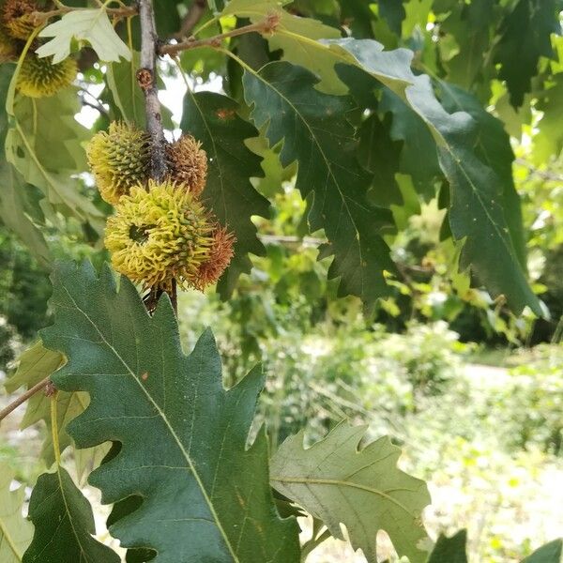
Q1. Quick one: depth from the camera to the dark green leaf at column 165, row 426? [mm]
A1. 272 mm

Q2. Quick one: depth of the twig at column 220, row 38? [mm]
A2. 356 mm

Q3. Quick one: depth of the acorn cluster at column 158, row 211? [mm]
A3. 296 mm

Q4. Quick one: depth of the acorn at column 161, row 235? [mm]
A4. 296 mm

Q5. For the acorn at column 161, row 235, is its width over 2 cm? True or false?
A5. true

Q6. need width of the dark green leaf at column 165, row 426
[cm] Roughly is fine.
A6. 5 cm

